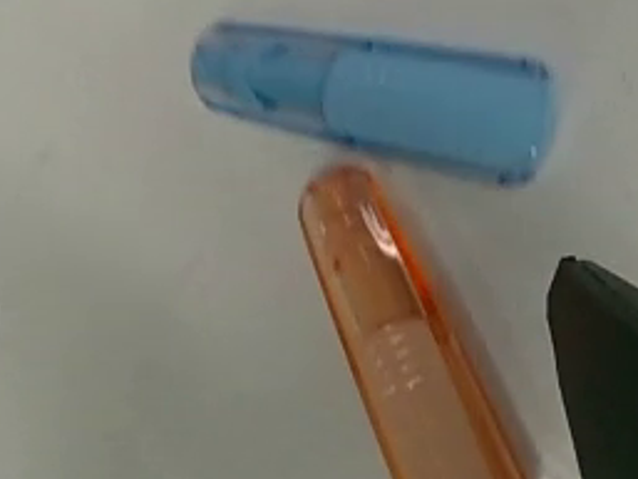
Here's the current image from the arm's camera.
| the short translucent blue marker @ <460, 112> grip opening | 2.5 centimeters. |
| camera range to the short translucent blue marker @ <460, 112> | 20.3 centimeters. |
